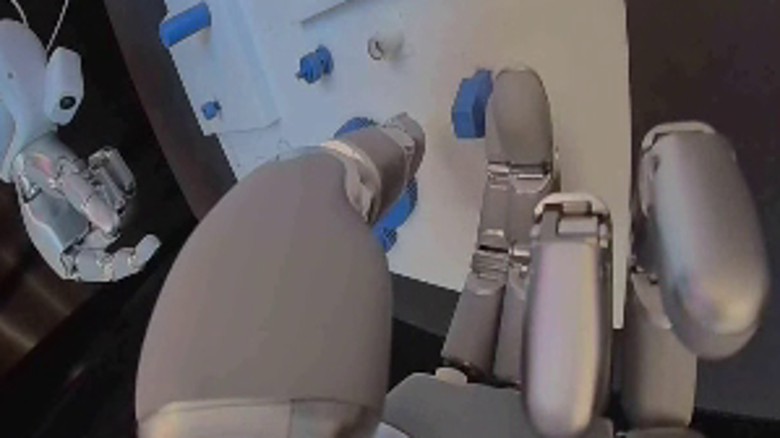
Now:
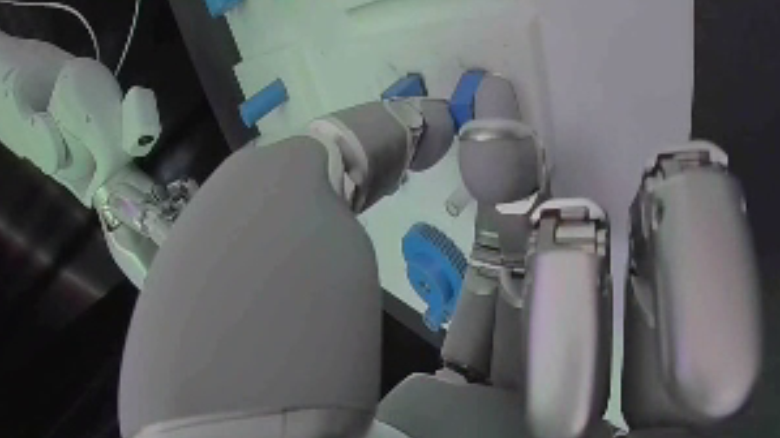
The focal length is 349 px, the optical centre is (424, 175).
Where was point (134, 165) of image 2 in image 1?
[55, 135]
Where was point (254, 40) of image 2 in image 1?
out of view
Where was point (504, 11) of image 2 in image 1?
out of view
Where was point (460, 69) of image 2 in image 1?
out of view
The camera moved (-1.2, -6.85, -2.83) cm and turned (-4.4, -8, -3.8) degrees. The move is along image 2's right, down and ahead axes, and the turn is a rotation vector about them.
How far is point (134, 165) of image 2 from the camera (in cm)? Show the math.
In image 1: (55, 135)
Lens distortion: too large to triangulate
Depth by eye: about 31.2 cm
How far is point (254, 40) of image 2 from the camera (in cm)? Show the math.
In image 1: out of view, so can't triangulate
Depth by eye: about 29.0 cm
